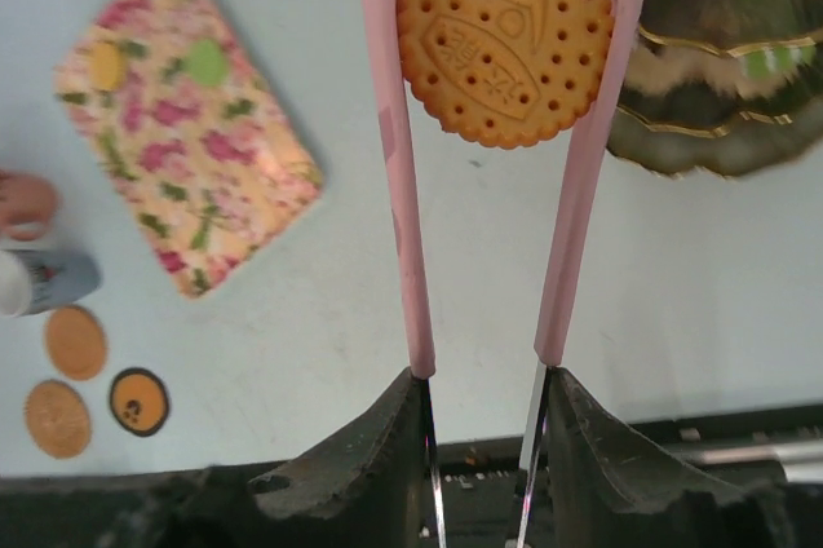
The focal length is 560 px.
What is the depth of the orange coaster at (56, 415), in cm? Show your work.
True size ≈ 9.6 cm
Edges: (38, 385), (75, 453)
Size in pixels = sqrt((75 - 38)^2 + (453 - 385)^2) = 77 px
Distance = focal length * true size / size in pixels = 560 * 9.6 / 77 = 69.8 cm
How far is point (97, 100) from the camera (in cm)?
59.3
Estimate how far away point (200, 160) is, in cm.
56.7
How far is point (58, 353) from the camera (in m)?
0.66
